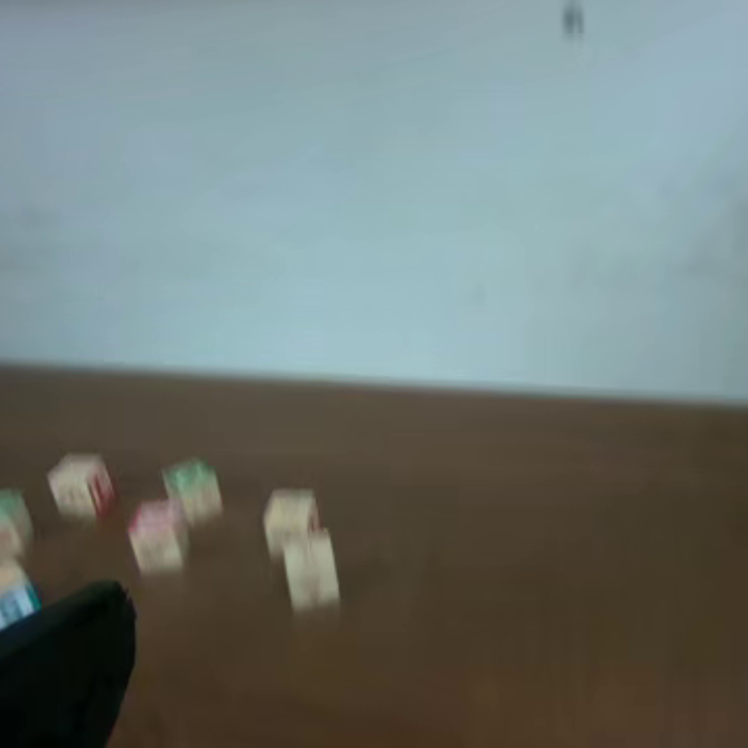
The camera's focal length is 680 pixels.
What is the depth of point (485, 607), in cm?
43.7
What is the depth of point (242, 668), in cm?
39.7
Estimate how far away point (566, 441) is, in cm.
61.0
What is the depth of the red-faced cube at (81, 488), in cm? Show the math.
Actual size ≈ 4.7 cm
Endpoints: (81, 456), (81, 516)
Size in the image = 516 - 456 = 60 px
Distance = focal length · actual size / size in the image = 680 · 4.7 / 60 = 53.3 cm
